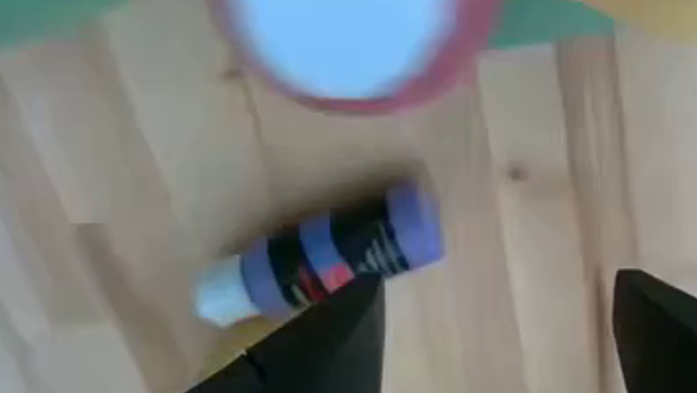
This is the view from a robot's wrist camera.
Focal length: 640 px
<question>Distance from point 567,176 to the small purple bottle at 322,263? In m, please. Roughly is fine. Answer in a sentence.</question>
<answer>The real-world distance between the small purple bottle at 322,263 and point 567,176 is approximately 0.11 meters.</answer>
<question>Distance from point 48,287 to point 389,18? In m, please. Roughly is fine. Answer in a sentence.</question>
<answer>The real-world distance between point 389,18 and point 48,287 is approximately 0.26 meters.</answer>
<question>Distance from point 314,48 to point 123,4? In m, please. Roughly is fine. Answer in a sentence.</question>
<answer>The real-world distance between point 123,4 and point 314,48 is approximately 0.19 meters.</answer>
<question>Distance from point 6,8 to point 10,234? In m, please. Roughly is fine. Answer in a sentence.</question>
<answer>The real-world distance between point 10,234 and point 6,8 is approximately 0.14 meters.</answer>
